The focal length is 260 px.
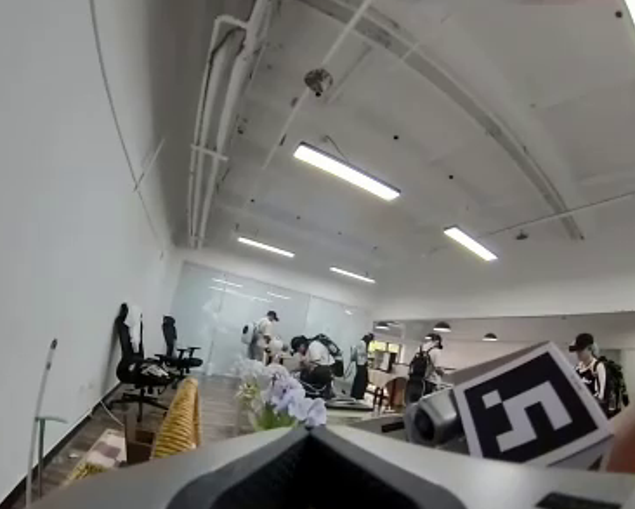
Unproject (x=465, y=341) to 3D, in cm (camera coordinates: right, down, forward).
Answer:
(299.7, 164.8, 473.0)

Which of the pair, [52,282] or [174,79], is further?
[174,79]

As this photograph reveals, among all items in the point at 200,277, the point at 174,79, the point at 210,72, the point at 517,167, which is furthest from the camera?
the point at 200,277

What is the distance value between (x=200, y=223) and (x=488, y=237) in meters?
4.799

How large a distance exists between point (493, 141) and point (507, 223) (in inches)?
73.65

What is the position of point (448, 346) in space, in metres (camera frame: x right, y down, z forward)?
(2.743, 1.827, 4.952)

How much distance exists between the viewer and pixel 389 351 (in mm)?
5150

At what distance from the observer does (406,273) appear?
5.750 metres

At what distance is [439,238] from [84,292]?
17.229 ft

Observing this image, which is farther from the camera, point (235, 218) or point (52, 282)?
point (235, 218)

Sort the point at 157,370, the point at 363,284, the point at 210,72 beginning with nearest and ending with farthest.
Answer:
the point at 210,72 < the point at 157,370 < the point at 363,284

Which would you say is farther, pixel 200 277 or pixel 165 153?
pixel 200 277

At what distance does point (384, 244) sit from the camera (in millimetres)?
5662

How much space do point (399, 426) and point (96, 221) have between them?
6.248 feet

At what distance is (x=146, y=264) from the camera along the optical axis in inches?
114.05

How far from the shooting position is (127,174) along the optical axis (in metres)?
1.676

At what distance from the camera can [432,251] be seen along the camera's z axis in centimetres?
543.2

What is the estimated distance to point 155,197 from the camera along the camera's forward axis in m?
2.534

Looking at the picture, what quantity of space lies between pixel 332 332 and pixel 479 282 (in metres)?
3.147

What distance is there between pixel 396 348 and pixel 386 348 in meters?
0.240

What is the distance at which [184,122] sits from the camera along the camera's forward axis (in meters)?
2.669

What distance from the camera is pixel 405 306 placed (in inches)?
216.54

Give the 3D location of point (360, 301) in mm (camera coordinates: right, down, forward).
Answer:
(999, 1074, 6015)
